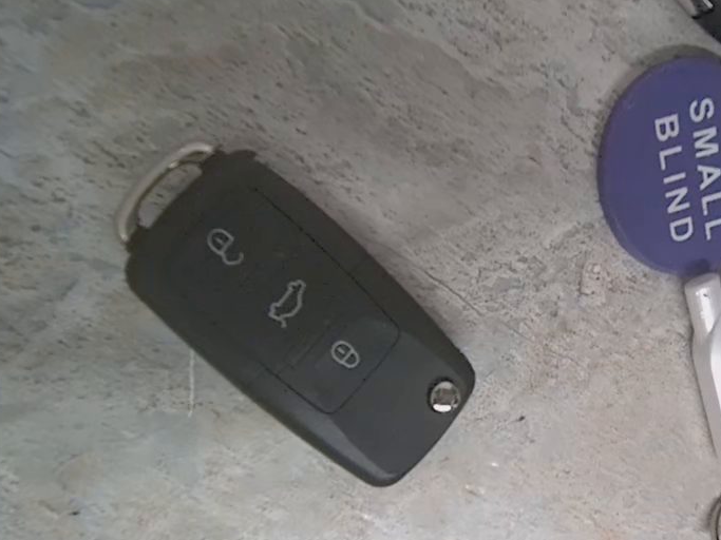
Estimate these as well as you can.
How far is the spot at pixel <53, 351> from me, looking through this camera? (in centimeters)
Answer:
15.1 cm
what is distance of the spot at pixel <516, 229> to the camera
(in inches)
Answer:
6.2 in
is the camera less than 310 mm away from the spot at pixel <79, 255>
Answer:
Yep
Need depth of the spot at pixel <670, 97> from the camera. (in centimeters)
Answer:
15.2 cm
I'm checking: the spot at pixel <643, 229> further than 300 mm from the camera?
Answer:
Nope
